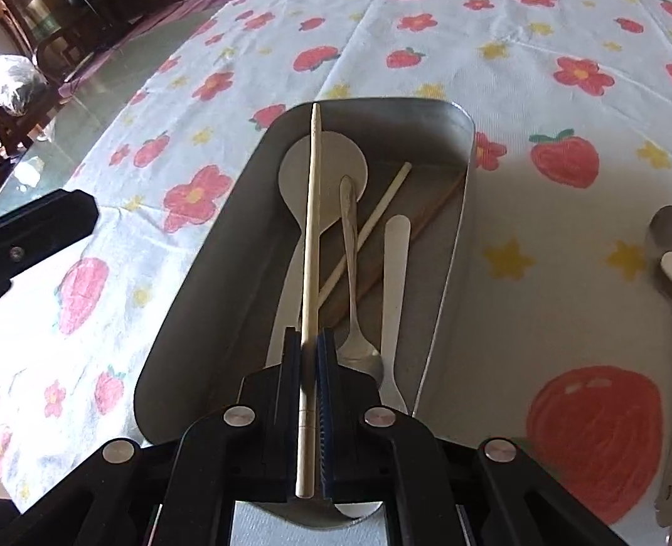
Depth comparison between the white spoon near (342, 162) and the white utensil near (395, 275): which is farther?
white spoon
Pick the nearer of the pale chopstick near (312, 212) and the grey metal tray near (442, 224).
pale chopstick
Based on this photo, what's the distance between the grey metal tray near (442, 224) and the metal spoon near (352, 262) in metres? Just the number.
0.056
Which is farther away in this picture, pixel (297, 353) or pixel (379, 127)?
pixel (379, 127)
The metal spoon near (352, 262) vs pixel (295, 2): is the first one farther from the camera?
nope
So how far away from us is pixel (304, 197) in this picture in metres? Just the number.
0.228
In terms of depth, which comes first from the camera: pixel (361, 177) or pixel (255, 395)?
pixel (255, 395)
